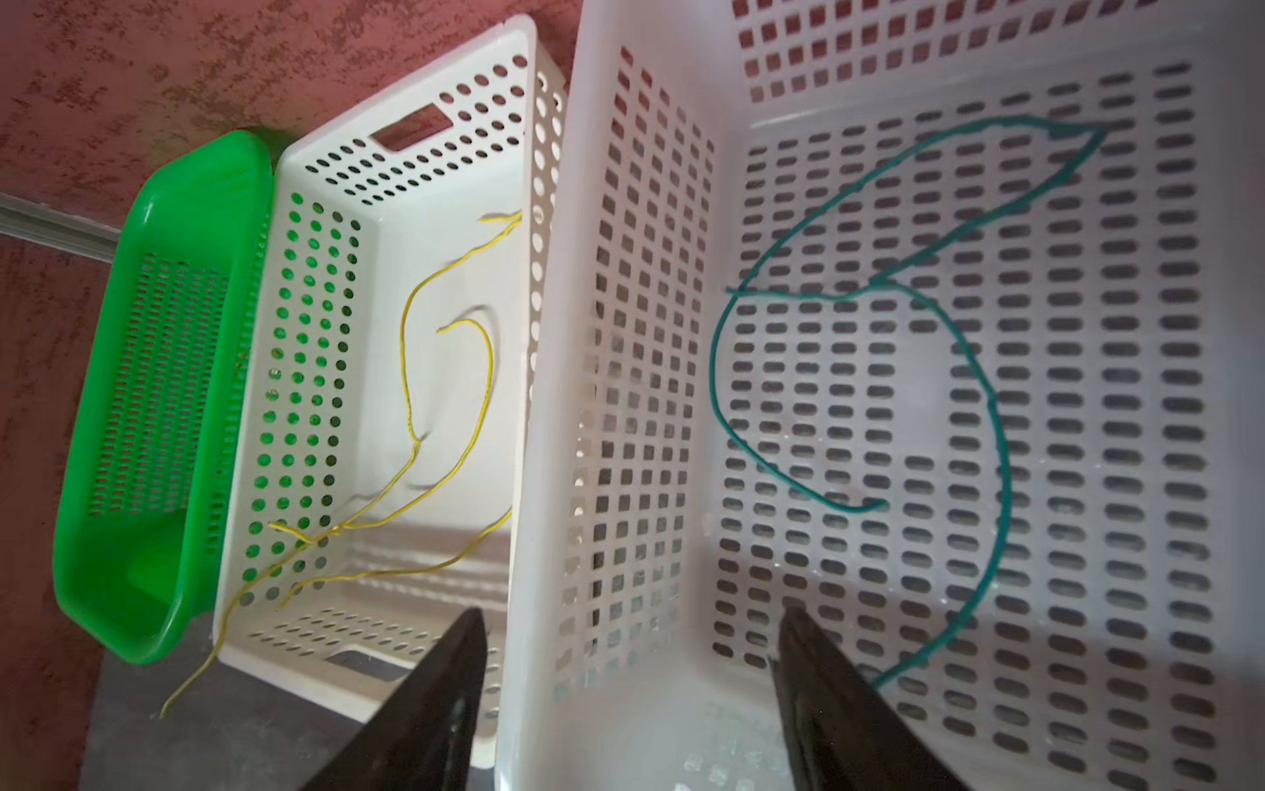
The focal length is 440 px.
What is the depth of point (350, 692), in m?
0.228
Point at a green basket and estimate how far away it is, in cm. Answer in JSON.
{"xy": [147, 487], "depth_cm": 44.7}
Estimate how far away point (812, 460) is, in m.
0.212
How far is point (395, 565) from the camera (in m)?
0.337
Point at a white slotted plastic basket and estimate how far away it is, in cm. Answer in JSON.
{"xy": [740, 105], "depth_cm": 23.7}
